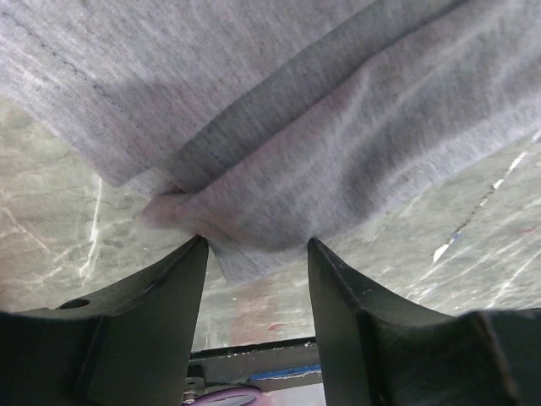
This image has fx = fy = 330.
Q: Tell me the distance between the camera and the point at (x=260, y=153). [centimetres]
A: 11.1
Q: Tell me the distance between the camera and the point at (x=420, y=277). [centimetres]
A: 22.0
Q: Tell me the distance between the camera and the point at (x=175, y=193). [centimetres]
A: 12.4
Q: Tell me the distance between the camera and the point at (x=79, y=210). [centimetres]
A: 12.6
Q: Tell me the distance between the camera and the point at (x=123, y=192). [centimetres]
A: 12.4
Q: Tell me the distance between the camera and the point at (x=69, y=271). [centimetres]
A: 15.4
